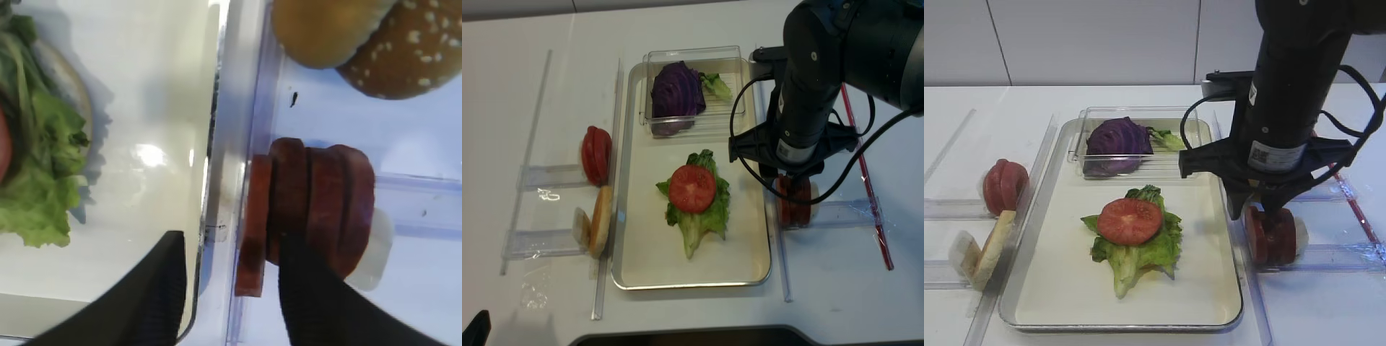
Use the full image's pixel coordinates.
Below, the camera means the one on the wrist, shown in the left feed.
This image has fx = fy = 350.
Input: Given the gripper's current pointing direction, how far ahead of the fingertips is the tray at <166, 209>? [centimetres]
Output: Something like 8.0cm.
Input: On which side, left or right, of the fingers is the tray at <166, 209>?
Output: Pretty sure it's left.
